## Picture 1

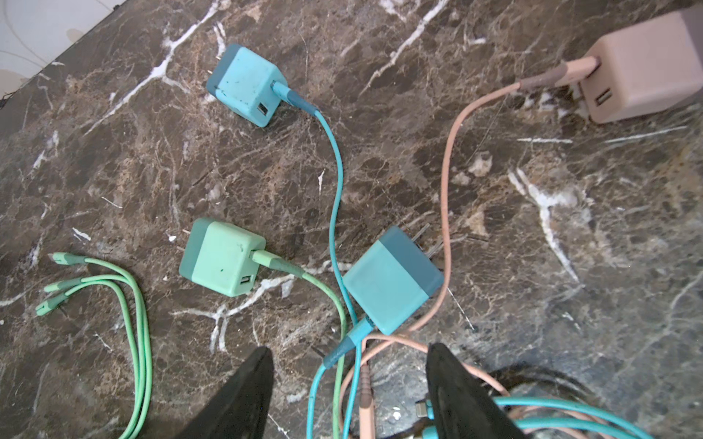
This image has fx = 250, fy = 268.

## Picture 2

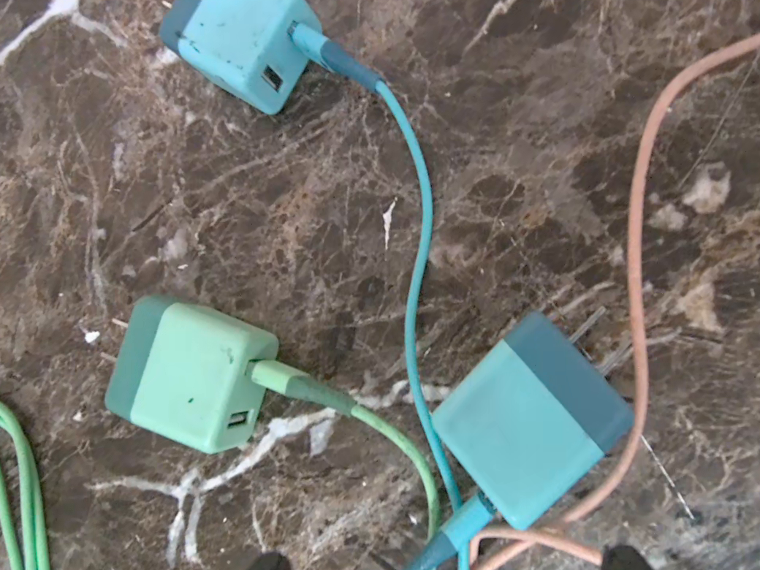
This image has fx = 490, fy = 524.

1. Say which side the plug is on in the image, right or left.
left
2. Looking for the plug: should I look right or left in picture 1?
left
